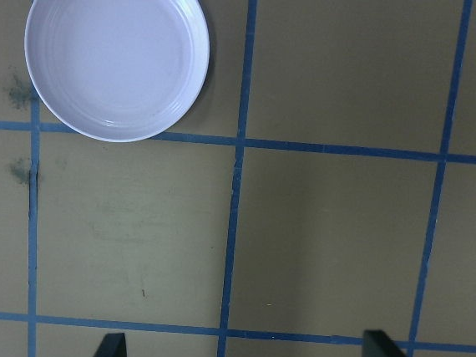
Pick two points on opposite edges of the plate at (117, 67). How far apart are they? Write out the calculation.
Real size ≈ 19.1 cm
Opposite edges: (29, 71), (206, 71)
Size in the image = 206 − 29 = 177 px
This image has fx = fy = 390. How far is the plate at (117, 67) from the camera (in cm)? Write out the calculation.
Distance = focal length × real size / size in the image = 390 × 19.1 / 177 = 42.1 cm
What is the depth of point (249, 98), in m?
0.445
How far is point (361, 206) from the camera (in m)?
0.464
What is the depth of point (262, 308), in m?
0.482
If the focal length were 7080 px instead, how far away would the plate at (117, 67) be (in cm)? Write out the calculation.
Distance = focal length × real size / size in the image = 7080 × 19.1 / 177 = 764.0 cm
